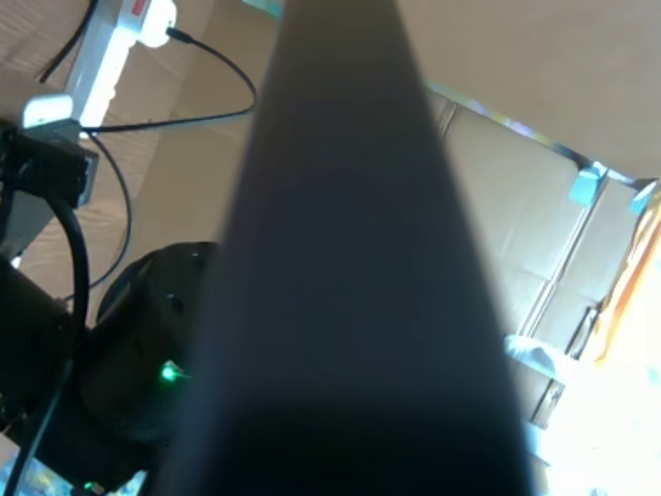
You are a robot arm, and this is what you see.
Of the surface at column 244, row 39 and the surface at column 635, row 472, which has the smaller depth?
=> I'd say the surface at column 244, row 39.
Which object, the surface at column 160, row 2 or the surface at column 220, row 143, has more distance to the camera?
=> Farther: the surface at column 220, row 143
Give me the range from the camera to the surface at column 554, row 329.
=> 105cm from the camera.
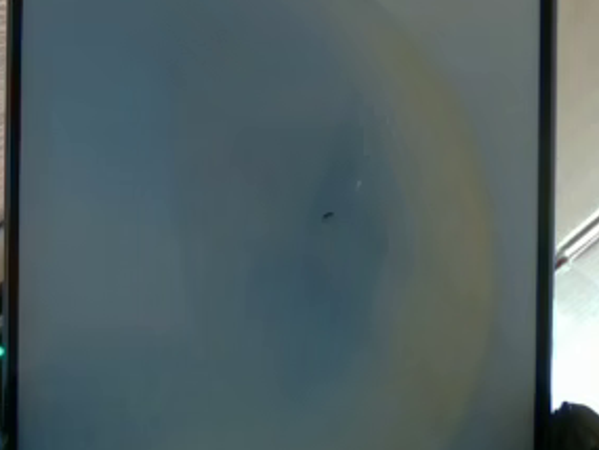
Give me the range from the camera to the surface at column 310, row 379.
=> 10cm from the camera.
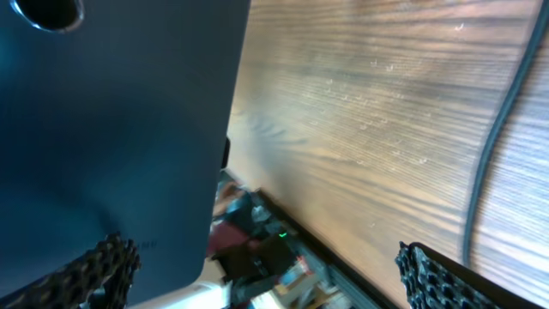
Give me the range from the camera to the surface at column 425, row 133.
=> 19cm from the camera.
